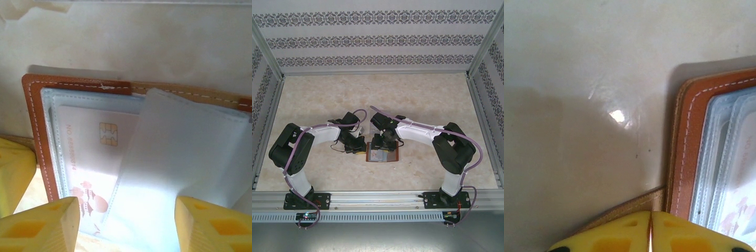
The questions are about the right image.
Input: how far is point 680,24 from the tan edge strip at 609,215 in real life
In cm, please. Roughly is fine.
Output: They're about 6 cm apart.
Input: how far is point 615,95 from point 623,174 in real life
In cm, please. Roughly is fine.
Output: They're about 3 cm apart.
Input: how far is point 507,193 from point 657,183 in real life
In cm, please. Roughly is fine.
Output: They're about 5 cm apart.
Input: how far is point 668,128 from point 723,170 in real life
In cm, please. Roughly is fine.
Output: They're about 3 cm apart.
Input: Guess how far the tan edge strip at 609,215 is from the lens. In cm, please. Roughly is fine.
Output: The tan edge strip at 609,215 sits about 8 cm away.
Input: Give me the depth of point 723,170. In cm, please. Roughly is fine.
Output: Roughly 9 cm from the viewpoint.
